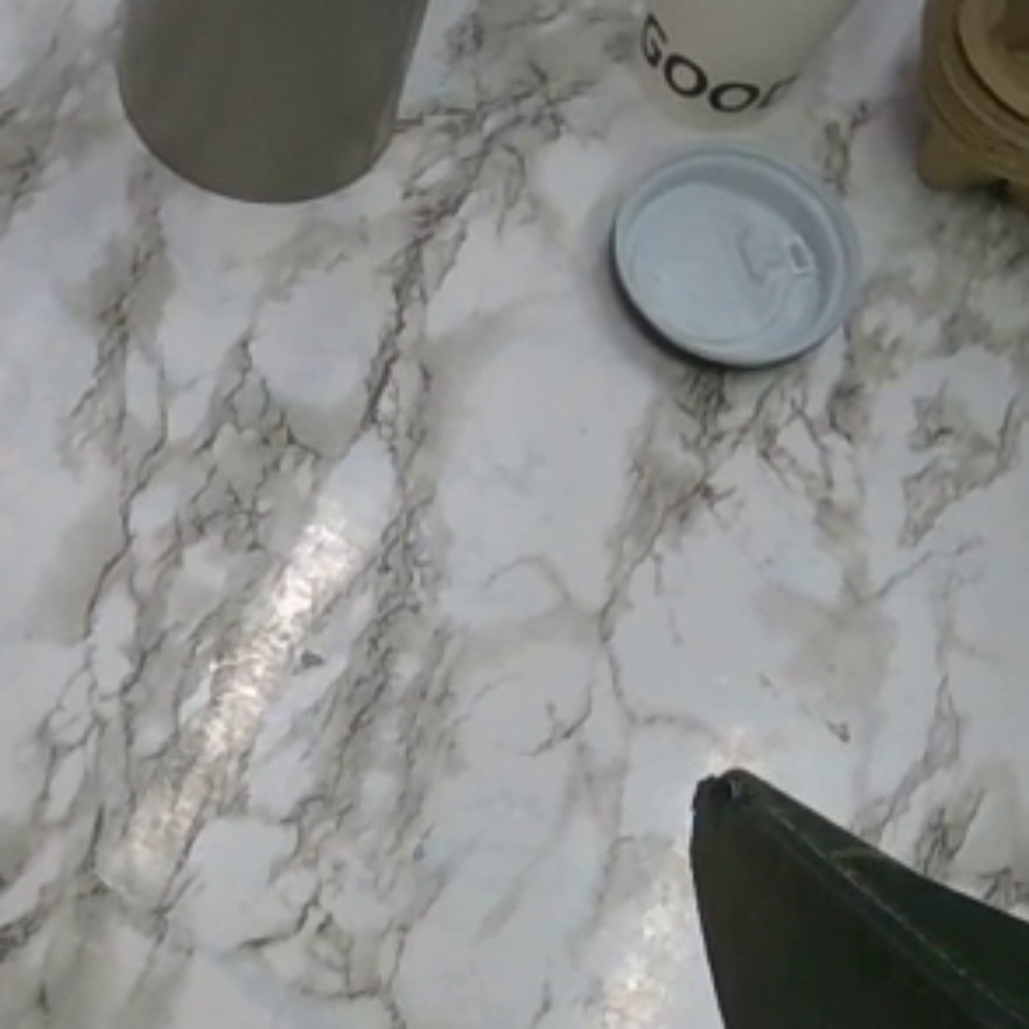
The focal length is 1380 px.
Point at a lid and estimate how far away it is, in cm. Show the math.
Position in the image: (736, 253)
Endpoints: (656, 174), (821, 340)
Size in the image = sqrt((821 - 656)^2 + (340 - 174)^2) = 234 px
Physical size ≈ 9.1 cm
Depth = focal length * physical size / size in the image = 1380 * 9.1 / 234 = 53.7 cm
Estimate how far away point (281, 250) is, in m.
0.495
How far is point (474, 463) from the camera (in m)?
0.480
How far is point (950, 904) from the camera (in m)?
0.103
